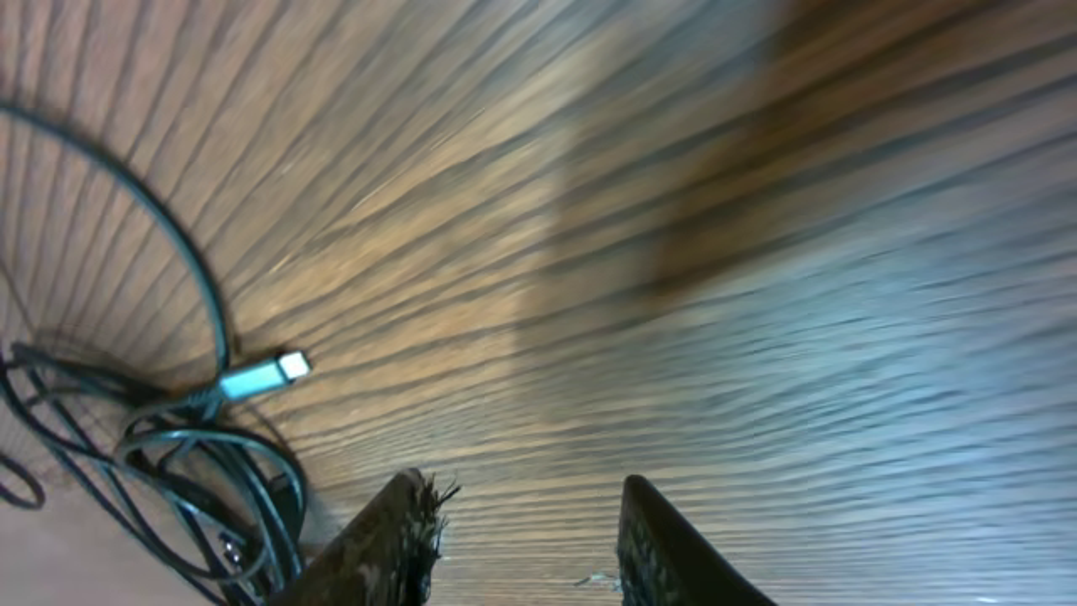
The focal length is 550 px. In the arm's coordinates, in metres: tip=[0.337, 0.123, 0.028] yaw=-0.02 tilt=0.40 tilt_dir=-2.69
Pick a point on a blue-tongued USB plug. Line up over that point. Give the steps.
Blue-tongued USB plug: pixel (263, 377)
Spot straight below the gripper: (592, 367)
Error right in the picture: about -0.103 m
Error up in the picture: about -0.035 m
Picture right, in the arm's axes = (cos(yaw), sin(yaw)) = (cos(-0.02), sin(-0.02)) = (1.000, -0.020)
Picture up, in the arm's axes = (-sin(yaw), cos(yaw)) = (0.020, 1.000)
Move = error right * picture right + error up * picture up = -0.103 * (1.000, -0.020) + (-0.035) * (0.020, 1.000) = (-0.104, -0.033) m
Goal = tip + move = (0.337, 0.123) + (-0.104, -0.033) = (0.233, 0.090) m
Length of the move = sqrt((-0.104)^2 + (-0.033)^2) = 0.109 m
Lined up before moving (within 0.02 m)? 0.109 >= 0.02, so no
